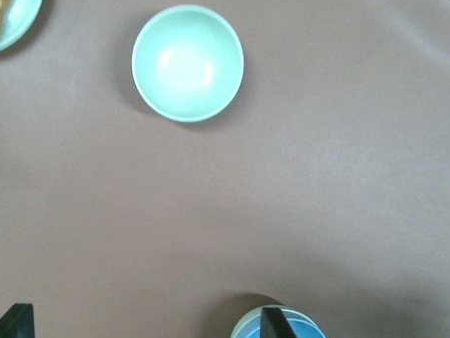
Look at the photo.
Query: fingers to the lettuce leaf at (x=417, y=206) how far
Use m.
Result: not visible
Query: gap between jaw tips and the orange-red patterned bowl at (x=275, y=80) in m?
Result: can't see any orange-red patterned bowl
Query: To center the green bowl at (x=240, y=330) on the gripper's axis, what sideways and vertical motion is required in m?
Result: 0.102 m right, then 0.166 m down
